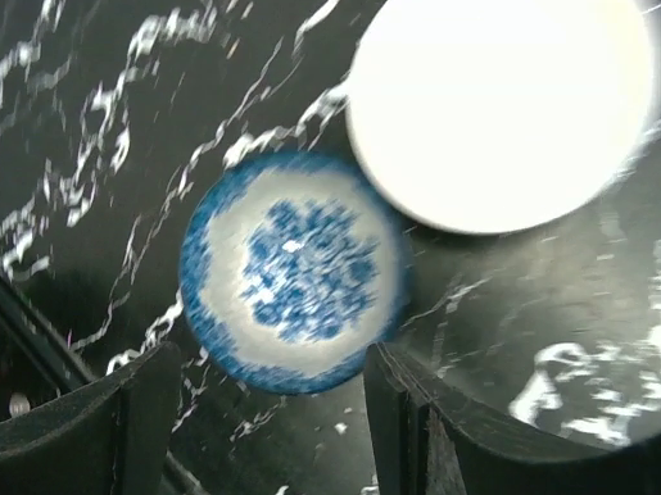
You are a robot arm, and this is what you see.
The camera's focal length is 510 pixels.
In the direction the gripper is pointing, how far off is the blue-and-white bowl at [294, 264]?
0.115 metres

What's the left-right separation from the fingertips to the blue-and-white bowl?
Right by 0.007 metres

